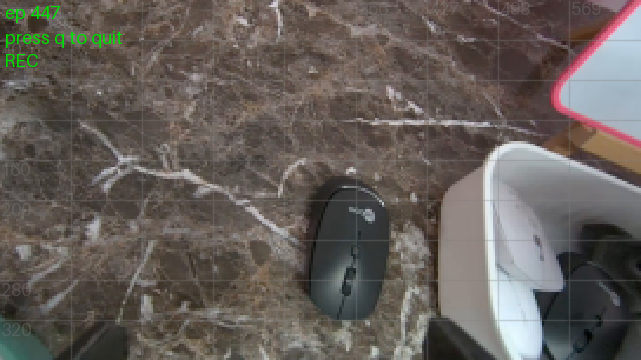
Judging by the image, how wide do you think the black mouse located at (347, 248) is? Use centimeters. Around 5.9 cm
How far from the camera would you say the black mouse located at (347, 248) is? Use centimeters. Around 21.9 cm
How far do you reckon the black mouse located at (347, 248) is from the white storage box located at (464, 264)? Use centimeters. Around 8.1 cm
